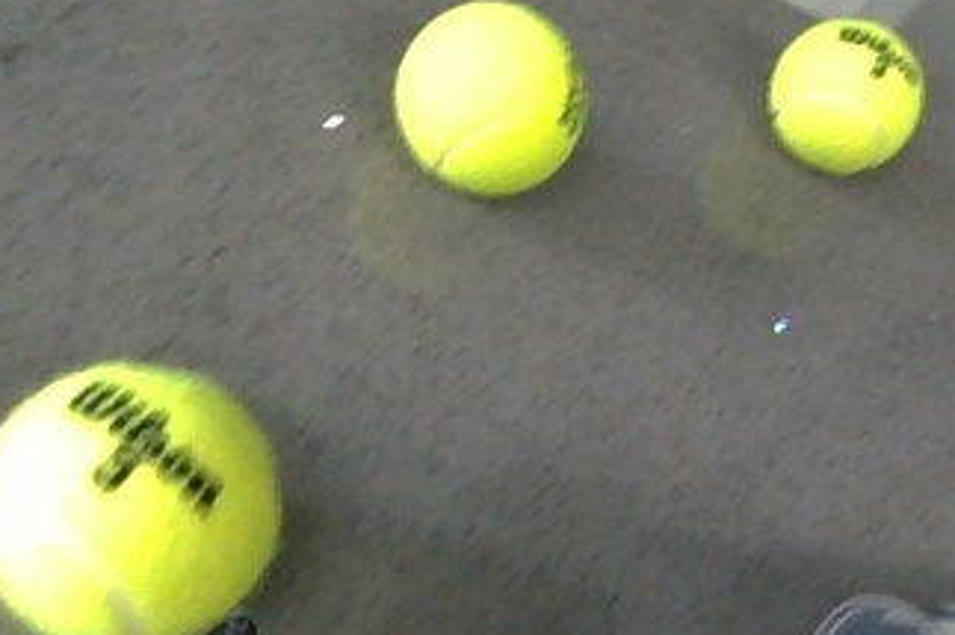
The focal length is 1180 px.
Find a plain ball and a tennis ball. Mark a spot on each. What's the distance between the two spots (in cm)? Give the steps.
Plain ball: pixel (847, 81), depth ≈ 51.6 cm
Tennis ball: pixel (125, 527), depth ≈ 25.6 cm
Difference in the image plane ≈ 26.9 cm
Depth difference = 51.6 − 25.6 = 26.0 cm
Straight-line distance = √(difference in the image plane² + depth difference²) = √(26.9² + 26.0²) = 37.4 cm
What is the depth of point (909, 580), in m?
0.445
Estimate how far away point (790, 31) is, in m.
0.621
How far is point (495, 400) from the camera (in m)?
0.395
